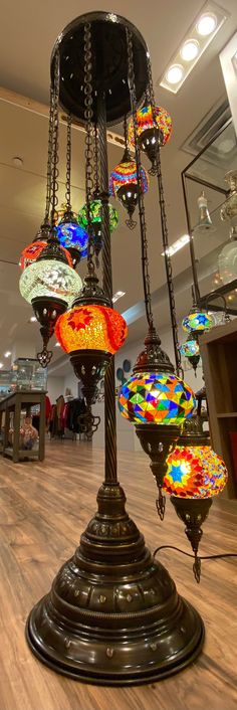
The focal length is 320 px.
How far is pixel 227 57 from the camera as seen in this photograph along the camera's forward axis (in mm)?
1860

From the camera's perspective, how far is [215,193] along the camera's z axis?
7.86ft

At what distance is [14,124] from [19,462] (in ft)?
11.0

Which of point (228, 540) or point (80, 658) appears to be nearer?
point (80, 658)

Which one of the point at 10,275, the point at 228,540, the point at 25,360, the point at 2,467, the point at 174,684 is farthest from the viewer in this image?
the point at 25,360

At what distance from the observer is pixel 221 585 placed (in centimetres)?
77

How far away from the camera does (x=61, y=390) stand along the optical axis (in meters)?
13.5

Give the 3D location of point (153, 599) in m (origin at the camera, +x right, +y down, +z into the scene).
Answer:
(0.06, 0.40, 0.53)

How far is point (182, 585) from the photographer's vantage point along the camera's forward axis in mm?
776

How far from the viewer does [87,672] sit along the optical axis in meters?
0.46

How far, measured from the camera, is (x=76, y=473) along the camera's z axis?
9.57 feet

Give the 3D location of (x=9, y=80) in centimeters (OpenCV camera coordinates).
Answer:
(-69, -173, 203)

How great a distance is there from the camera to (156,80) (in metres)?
2.04

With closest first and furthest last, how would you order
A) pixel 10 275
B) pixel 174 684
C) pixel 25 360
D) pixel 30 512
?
1. pixel 174 684
2. pixel 30 512
3. pixel 10 275
4. pixel 25 360

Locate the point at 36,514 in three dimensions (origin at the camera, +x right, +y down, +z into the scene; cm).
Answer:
(-37, 73, 147)

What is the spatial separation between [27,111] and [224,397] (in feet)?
7.28

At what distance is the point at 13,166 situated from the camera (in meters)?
2.62

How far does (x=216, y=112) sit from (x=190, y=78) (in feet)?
1.07

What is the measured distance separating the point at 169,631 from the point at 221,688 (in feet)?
0.30

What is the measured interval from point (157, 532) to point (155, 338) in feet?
3.12

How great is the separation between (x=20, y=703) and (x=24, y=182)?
10.4 feet

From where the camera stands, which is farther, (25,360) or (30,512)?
(25,360)

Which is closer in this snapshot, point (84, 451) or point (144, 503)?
point (144, 503)
